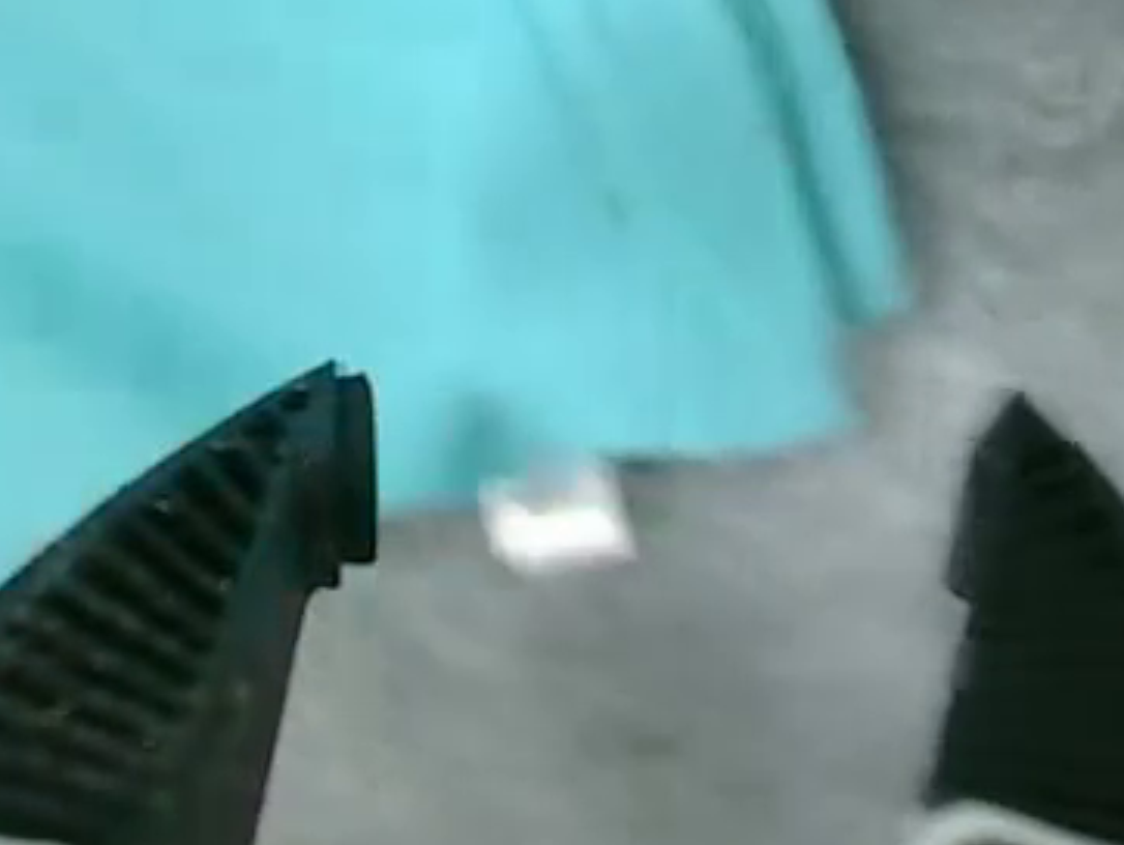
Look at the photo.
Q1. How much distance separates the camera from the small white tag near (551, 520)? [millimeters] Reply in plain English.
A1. Seen from the camera, the small white tag near (551, 520) lies at a depth of 168 millimeters.

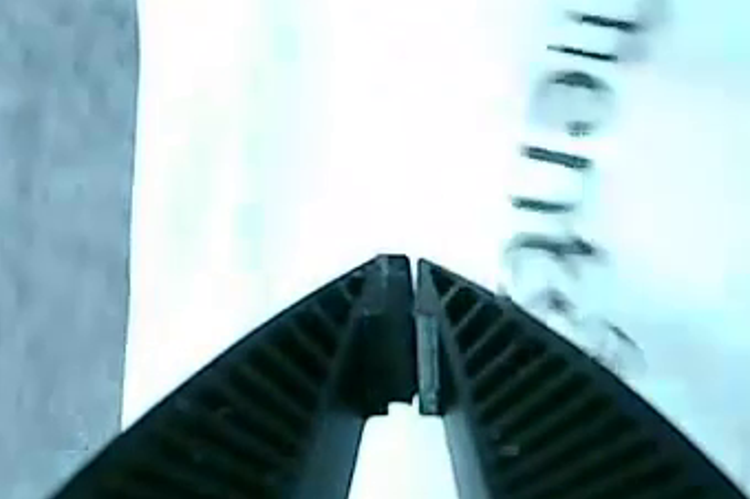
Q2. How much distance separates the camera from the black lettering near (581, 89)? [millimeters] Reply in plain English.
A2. Seen from the camera, the black lettering near (581, 89) lies at a depth of 147 millimeters.

